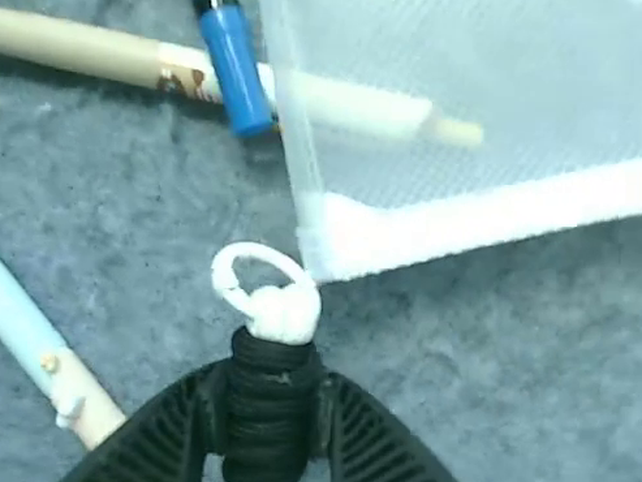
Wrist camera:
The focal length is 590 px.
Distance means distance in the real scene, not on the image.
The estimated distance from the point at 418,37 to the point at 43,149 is 9.7 centimeters.
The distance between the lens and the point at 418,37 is 13.9 centimeters.
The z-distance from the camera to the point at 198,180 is 14.7 centimeters.
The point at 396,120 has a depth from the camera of 14.0 centimeters.
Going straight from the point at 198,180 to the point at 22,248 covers 5.1 centimeters.
